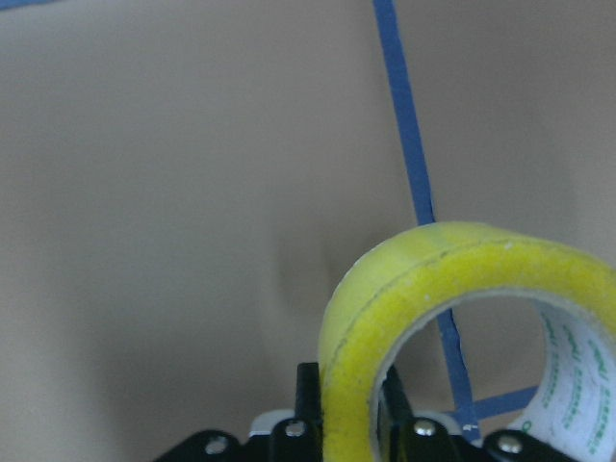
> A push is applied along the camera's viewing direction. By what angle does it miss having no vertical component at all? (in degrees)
86 degrees
